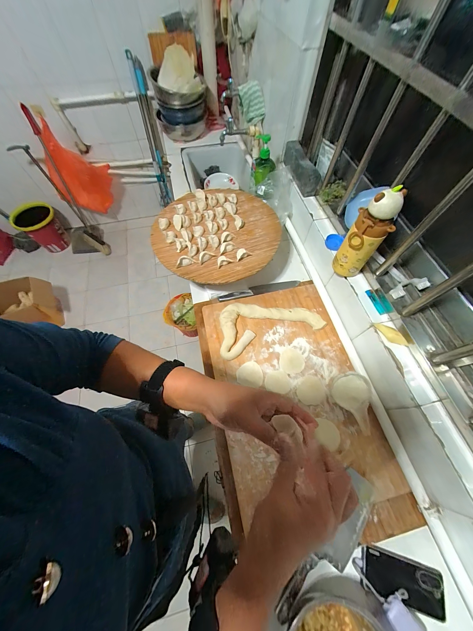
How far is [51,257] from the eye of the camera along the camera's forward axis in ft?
5.36

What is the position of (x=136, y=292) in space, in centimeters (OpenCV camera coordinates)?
(-73.2, -16.5, 159.7)

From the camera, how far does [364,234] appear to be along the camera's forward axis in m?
0.48

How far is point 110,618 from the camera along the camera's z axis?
6.74 inches

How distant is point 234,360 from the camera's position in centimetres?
64.0

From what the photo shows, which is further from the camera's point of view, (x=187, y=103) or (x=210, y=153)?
(x=210, y=153)

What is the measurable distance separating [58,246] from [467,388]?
2.21 meters

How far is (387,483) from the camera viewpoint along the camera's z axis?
1.622 feet

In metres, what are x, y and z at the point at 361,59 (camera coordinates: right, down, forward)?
(0.303, -0.619, 0.526)

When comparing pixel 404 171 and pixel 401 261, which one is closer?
pixel 404 171

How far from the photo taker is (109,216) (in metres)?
1.75

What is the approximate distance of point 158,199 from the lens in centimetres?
158.7

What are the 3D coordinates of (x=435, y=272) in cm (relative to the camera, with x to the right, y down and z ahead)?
(48.9, -10.5, 53.5)

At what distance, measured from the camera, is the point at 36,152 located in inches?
48.52

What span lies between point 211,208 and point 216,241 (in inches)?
6.10

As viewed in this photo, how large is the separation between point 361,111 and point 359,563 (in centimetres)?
103.5

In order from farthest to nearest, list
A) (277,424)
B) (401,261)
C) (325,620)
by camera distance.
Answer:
1. (401,261)
2. (325,620)
3. (277,424)

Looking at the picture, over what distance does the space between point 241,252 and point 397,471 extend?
0.68 meters

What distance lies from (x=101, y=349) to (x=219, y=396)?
7.21 inches

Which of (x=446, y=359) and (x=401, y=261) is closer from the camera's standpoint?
(x=446, y=359)

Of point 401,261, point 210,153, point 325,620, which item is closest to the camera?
point 325,620

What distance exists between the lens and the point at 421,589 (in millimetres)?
449

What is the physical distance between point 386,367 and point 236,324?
40.8 centimetres
